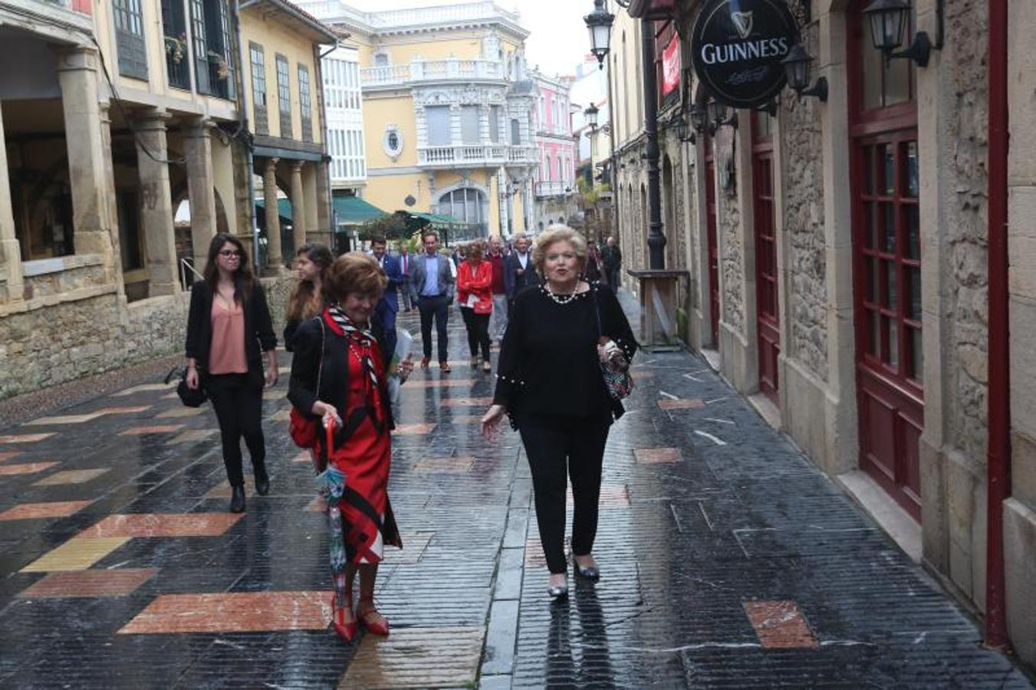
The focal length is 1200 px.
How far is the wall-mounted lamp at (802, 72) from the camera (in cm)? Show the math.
Endpoints: (790, 49), (825, 101)
Physical size ≈ 40.6 cm
Apparent size = √((825 - 790)² + (101 - 49)²) = 63 px
Depth = focal length × physical size / apparent size = 1200 × 40.6 / 63 = 773.3 cm
